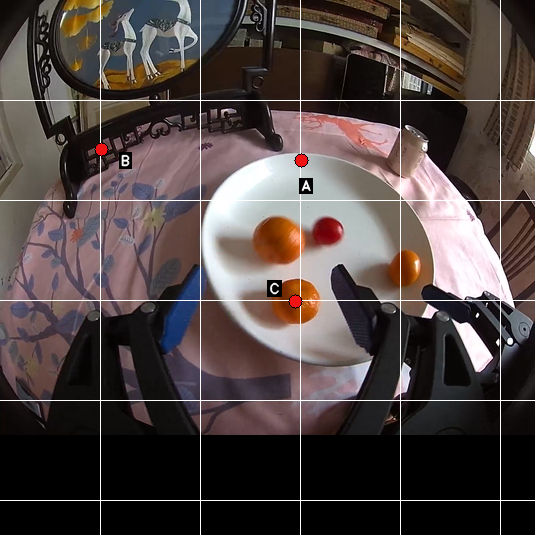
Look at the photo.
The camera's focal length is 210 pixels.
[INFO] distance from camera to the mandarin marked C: 14.0cm.
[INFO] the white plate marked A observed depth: 27.2cm.
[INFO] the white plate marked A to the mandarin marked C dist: 19.1cm.
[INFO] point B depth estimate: 25.2cm.
